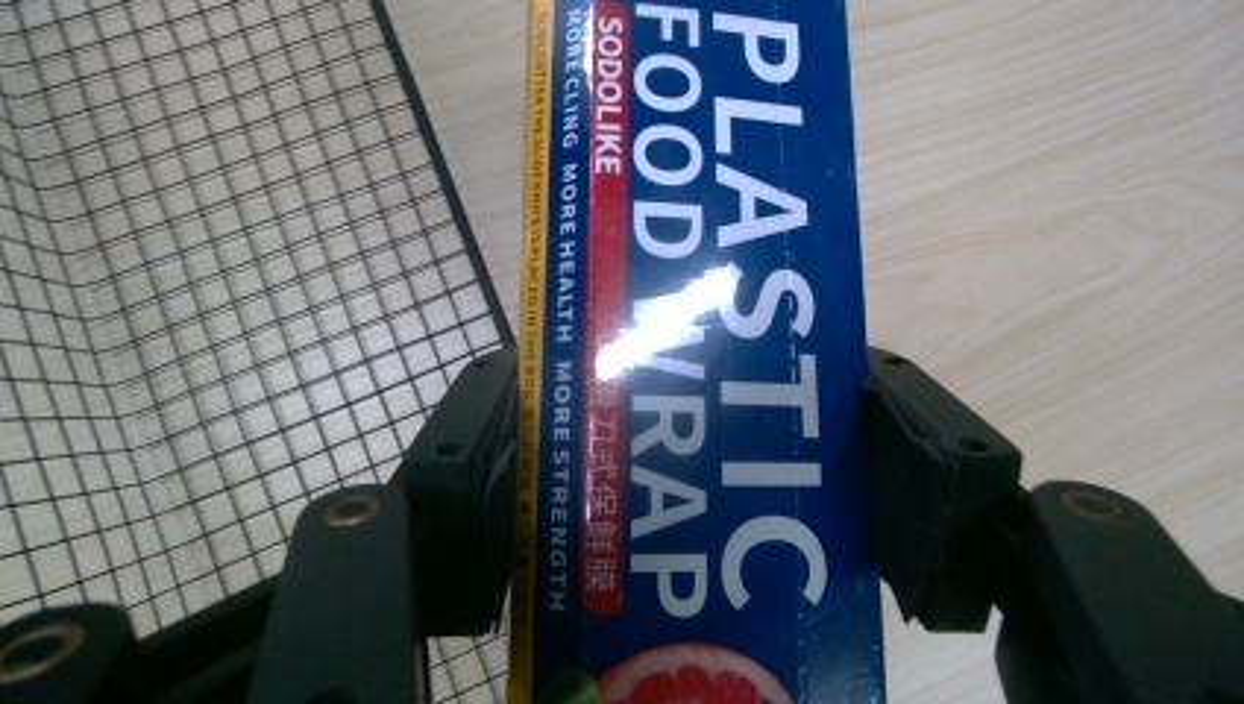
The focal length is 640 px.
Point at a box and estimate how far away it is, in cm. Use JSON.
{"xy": [696, 576], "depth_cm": 6.9}
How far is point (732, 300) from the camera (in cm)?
7.7
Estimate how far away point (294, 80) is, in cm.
24.9
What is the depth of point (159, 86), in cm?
24.4
